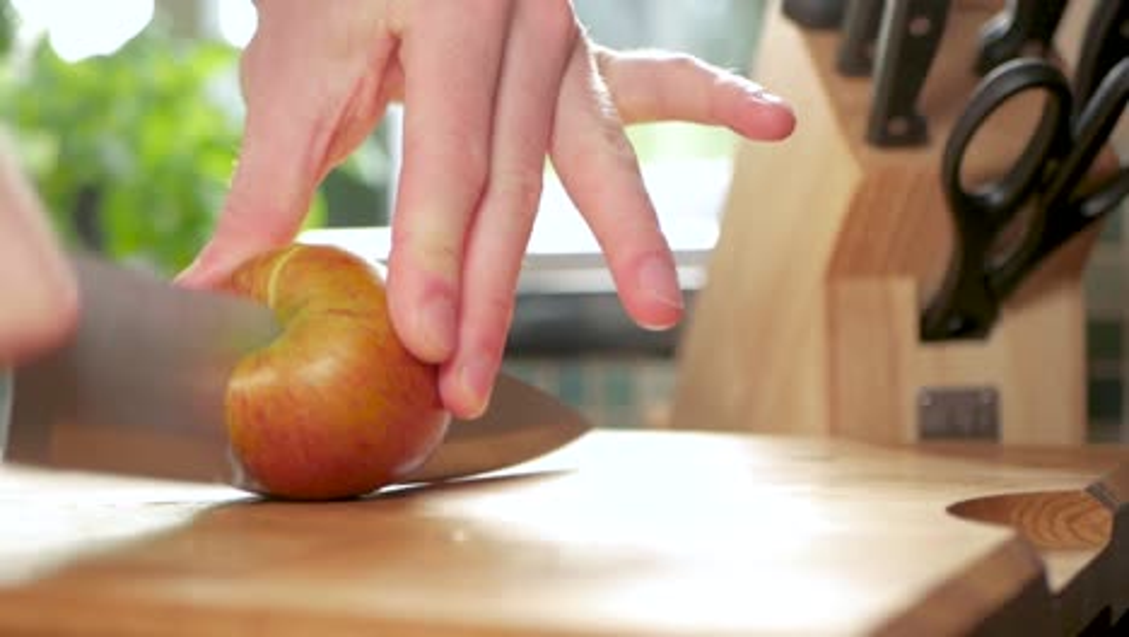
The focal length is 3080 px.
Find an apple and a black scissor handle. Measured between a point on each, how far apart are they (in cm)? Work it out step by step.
Apple: pixel (326, 382), depth ≈ 83.2 cm
Black scissor handle: pixel (992, 196), depth ≈ 101.3 cm
Offset across the image ≈ 21.3 cm
Depth offset = 101.3 − 83.2 = 18.1 cm
Total distance = √(offset across the image² + depth offset²) = √(21.3² + 18.1²) = 28.0 cm
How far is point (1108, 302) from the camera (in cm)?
121.9
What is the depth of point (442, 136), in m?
0.837
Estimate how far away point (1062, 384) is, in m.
1.090
